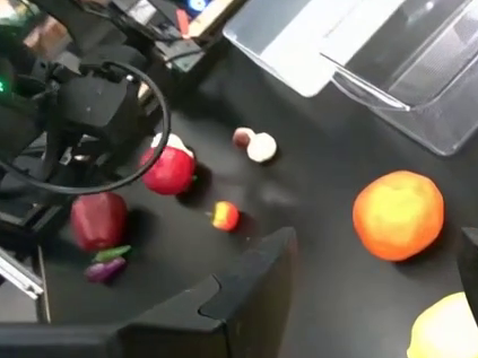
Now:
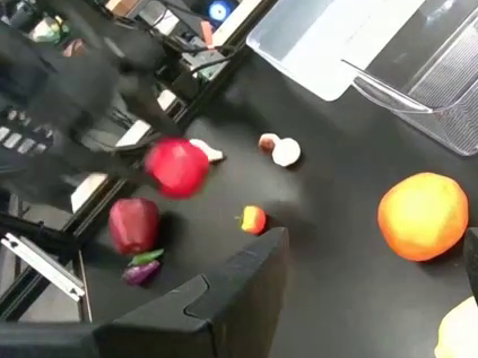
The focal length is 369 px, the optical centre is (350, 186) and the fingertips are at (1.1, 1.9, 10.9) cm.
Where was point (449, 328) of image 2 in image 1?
[422, 329]
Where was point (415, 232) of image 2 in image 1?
[390, 231]
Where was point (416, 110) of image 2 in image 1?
[394, 107]
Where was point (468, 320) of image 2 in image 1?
[441, 321]
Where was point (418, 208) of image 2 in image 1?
[394, 207]
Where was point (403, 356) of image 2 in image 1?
out of view
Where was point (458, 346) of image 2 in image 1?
[430, 347]
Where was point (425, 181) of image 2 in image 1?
[402, 180]
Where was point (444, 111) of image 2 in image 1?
[423, 109]
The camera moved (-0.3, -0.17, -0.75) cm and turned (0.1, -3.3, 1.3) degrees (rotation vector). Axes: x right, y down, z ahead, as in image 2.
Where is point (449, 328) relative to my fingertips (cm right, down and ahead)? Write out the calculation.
In image 1: (422, 329)
Lens distortion: small
Without the rotation = (422, 329) rotated by (-0.1, 3.3, -1.3) degrees = (448, 330)
Disparity in y = 330 - 328 = 2 px, too small to triangulate
Estimated depth ≈ 26.8 cm
Right of the camera = (x - centre x) * depth / focal length = (449 - 350) * 26.8 / 369 = 7.2 cm
Down from the camera = (y - centre y) * depth / focal length = (328 - 186) * 26.8 / 369 = 10.3 cm
From the fingertips = (right, down, depth) - fingertips = (7.2, 10.3, 26.8) - (1.1, 1.9, 10.9) = (6.1, 8.4, 15.9) cm
Between the fingers? no
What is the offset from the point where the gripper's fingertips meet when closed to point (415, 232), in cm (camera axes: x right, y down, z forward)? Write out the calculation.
In image 1: (390, 231)
Lens distortion: small
Without the rotation = (390, 231) rotated by (-0.1, 3.3, -1.3) degrees = (413, 231)
Disparity in x = 413 - 415 = -2 px, too small to triangulate
Estimated depth ≈ 29.1 cm
Right of the camera = (x - centre x) * depth / focal length = (415 - 350) * 29.1 / 369 = 5.1 cm
Down from the camera = (y - centre y) * depth / focal length = (232 - 186) * 29.1 / 369 = 3.6 cm
From the fingertips = (right, down, depth) - fingertips = (5.1, 3.6, 29.1) - (1.1, 1.9, 10.9) = (4.0, 1.7, 18.2) cm
Between the fingers? no
